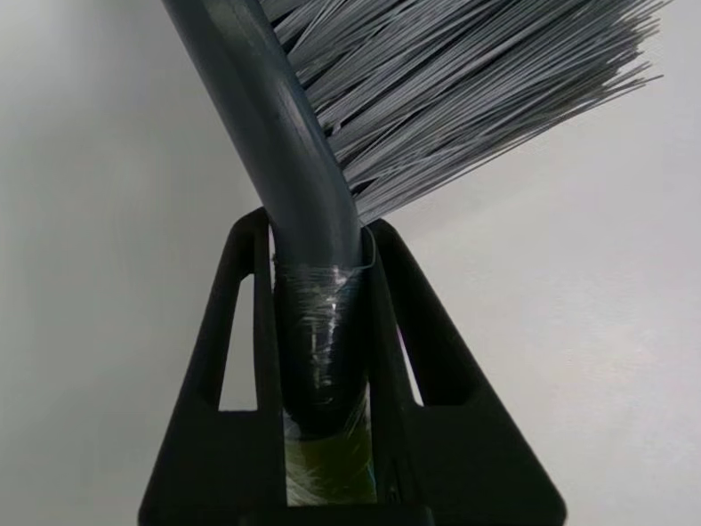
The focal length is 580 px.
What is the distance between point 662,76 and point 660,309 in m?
0.075

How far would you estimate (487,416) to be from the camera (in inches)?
3.10

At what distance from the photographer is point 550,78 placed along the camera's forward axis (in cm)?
12.6

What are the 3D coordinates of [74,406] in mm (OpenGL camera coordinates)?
(-101, -53, -199)

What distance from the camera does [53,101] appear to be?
0.202m

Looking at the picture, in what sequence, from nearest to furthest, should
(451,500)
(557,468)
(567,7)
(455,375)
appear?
(451,500) → (455,375) → (567,7) → (557,468)

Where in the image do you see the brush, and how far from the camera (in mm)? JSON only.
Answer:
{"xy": [264, 104], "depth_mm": 102}

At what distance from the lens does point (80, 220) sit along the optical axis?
0.201 m

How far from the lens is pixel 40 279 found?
20.0cm

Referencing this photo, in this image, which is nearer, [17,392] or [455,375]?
[455,375]

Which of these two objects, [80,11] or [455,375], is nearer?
[455,375]

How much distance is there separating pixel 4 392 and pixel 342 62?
0.578 feet

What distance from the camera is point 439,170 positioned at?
128 millimetres

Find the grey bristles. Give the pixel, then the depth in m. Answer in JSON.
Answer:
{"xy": [451, 52], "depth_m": 0.121}

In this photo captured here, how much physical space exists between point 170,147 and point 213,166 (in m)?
0.018

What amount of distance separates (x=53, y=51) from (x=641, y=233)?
21.6 cm

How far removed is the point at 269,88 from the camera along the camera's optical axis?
0.102 metres

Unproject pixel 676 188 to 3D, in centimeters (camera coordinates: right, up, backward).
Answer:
(10.3, 2.4, -19.7)

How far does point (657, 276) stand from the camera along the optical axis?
196mm
